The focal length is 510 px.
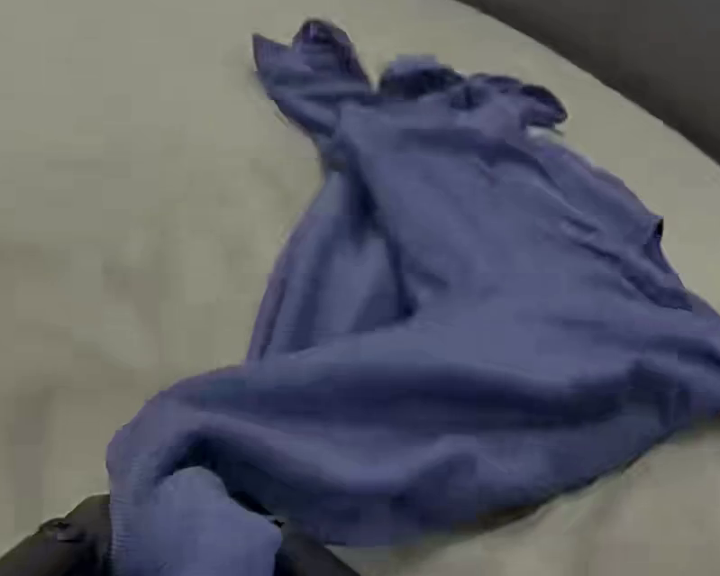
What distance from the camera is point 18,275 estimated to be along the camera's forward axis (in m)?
0.160

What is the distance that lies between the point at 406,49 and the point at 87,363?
0.552 metres

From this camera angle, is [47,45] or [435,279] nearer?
[435,279]

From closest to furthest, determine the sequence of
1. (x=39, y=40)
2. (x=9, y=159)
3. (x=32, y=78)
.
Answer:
(x=9, y=159), (x=32, y=78), (x=39, y=40)

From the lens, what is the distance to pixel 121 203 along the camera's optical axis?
21.0 centimetres

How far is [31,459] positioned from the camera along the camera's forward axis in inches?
4.62

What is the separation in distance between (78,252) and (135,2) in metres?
0.467

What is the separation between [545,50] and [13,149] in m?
1.021

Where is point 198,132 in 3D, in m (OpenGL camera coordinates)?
(-0.090, 0.092, -0.281)

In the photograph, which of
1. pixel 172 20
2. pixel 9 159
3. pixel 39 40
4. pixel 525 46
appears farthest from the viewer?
pixel 525 46

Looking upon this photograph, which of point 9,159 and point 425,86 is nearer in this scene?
point 9,159

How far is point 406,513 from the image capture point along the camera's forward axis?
133 mm

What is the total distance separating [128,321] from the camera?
166 mm

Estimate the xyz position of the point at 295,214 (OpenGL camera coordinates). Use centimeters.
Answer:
(-3.1, 3.5, -24.7)

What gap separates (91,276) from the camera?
0.570 ft

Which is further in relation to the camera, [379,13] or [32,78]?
[379,13]

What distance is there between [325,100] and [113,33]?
0.706 feet

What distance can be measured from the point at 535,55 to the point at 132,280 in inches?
35.39

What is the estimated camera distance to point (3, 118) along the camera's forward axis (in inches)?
9.20

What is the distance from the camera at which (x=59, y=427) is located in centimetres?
12.8

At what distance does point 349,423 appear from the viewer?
0.428 ft

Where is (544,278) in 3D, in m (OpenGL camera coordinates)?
(0.072, 0.003, -0.197)

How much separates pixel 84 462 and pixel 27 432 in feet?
0.070
